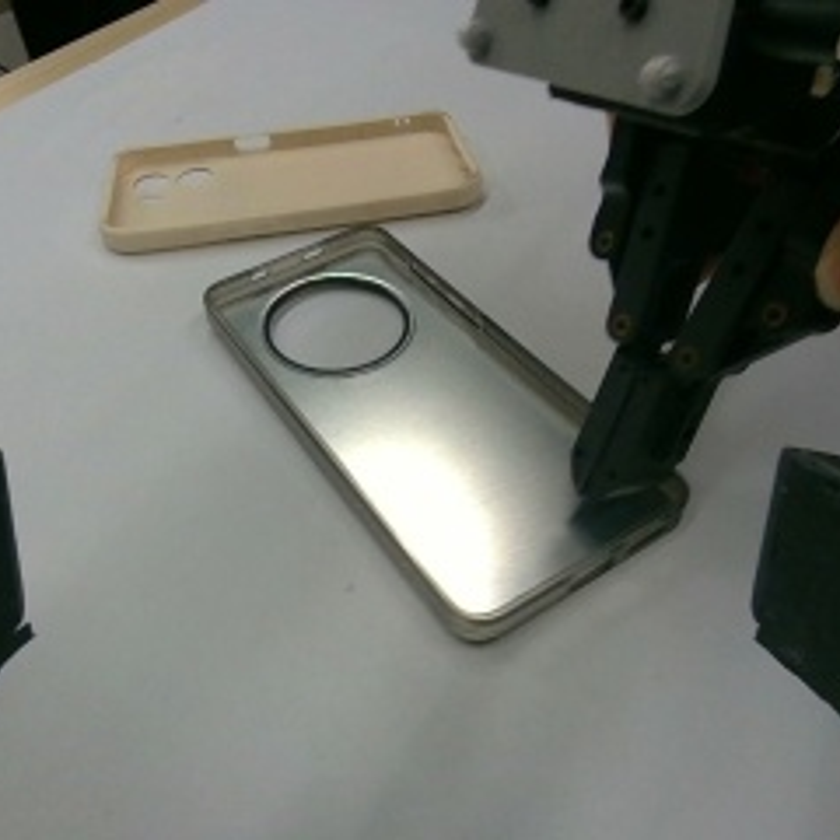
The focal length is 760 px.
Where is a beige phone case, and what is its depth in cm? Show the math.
Position in the image: (229, 187)
Endpoints: (106, 204), (471, 159)
Span in the image = √((471 − 106)² + (204 − 159)²) = 368 px
True span ≈ 17.1 cm
Distance from the camera = focal length × true span / span in the image = 760 × 17.1 / 368 = 35.3 cm
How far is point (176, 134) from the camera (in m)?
0.409
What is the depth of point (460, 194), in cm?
32.9
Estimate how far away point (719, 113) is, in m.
0.131
